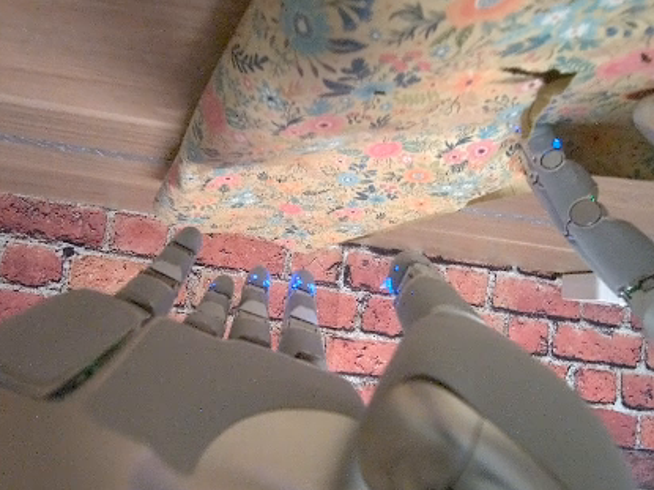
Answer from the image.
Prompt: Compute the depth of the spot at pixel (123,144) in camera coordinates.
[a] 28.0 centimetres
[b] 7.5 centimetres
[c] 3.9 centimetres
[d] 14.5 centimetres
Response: [a]

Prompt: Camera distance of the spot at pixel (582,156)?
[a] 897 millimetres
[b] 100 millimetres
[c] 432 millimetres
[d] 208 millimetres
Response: [d]

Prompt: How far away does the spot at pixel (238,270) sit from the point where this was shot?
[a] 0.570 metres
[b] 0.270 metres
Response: [a]

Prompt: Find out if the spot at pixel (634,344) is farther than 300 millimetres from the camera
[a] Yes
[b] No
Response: [a]

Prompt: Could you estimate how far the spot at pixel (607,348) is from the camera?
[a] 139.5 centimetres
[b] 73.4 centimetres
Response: [b]

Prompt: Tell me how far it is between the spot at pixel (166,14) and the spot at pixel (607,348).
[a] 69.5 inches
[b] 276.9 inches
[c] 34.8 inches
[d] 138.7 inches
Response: [c]

